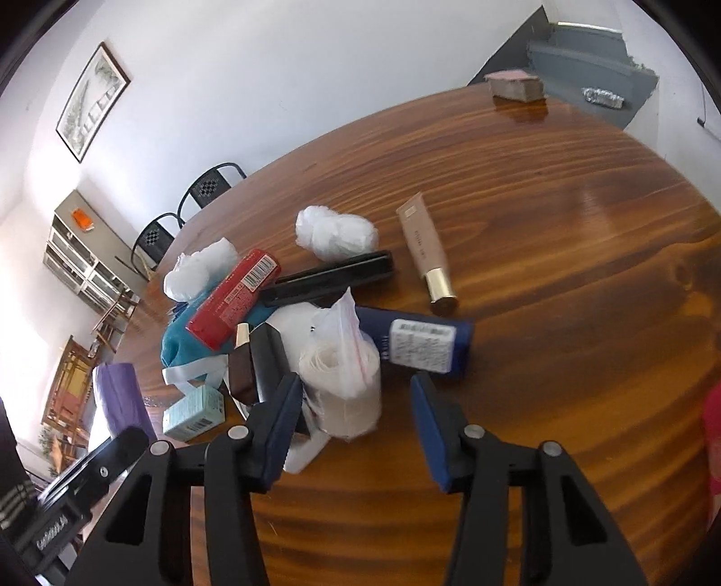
Q: Okay, how far behind the spot at pixel (x=419, y=397) does the spot at pixel (x=315, y=433) sit in cm?
A: My estimate is 3.6 cm.
Q: What's the distance to the spot at pixel (x=428, y=502) from the camera position in cm?
A: Approximately 10.4 cm.
Q: what is distance of the spot at pixel (x=406, y=455) to the camera
Give it in cm.
A: Somewhere near 12.3 cm.
Q: Estimate depth: the spot at pixel (x=255, y=452). Give it in cm.
A: Close to 7.0 cm.
Q: Of the spot at pixel (x=539, y=355) and the spot at pixel (x=340, y=125), which is a longer way from the camera?
A: Looks like the spot at pixel (x=340, y=125).
Q: Estimate the distance that separates the spot at pixel (x=428, y=502) and the spot at pixel (x=255, y=452). Give it in cm.
A: Best guess: 8.7 cm.
